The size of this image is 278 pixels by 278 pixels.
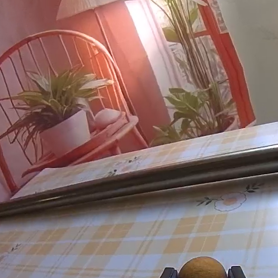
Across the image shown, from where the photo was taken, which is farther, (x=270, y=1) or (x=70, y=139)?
(x=270, y=1)

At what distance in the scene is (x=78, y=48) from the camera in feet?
2.887

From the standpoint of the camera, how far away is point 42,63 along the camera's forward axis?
83.1cm

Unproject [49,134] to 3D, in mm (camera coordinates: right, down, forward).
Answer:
(-240, -17, 851)

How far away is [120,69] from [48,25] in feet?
0.842

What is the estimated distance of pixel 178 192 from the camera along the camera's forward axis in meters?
0.352

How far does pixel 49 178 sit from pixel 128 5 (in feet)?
1.954

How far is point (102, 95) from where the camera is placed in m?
0.922

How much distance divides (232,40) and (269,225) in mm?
1066

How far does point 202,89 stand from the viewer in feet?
3.625

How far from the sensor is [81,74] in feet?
2.919

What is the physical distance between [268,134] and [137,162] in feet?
0.666

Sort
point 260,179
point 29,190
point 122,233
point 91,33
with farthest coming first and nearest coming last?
1. point 91,33
2. point 29,190
3. point 122,233
4. point 260,179

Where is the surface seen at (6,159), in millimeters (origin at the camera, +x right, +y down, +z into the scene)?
(-346, 39, 795)

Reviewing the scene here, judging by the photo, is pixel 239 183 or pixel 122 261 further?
pixel 239 183

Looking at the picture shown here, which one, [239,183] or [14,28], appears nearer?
[239,183]

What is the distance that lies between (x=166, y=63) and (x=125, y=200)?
28.46 inches

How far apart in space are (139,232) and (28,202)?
0.260 meters

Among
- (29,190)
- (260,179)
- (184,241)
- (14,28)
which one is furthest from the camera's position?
(14,28)

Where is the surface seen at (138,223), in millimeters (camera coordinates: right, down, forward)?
(-1, 87, 329)

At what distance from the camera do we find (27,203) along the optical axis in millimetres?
500

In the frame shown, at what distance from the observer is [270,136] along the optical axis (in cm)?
38.4

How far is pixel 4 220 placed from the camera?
0.536 metres
